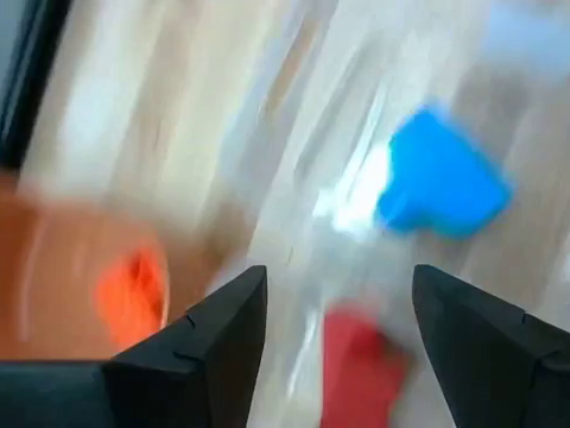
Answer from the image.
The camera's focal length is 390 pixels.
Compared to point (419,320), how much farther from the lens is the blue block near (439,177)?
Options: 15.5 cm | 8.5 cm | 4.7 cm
8.5 cm
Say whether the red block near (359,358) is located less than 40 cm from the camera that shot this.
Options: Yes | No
Yes
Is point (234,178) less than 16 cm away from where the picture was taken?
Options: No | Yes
No
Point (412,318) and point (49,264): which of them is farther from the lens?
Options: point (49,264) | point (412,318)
point (49,264)
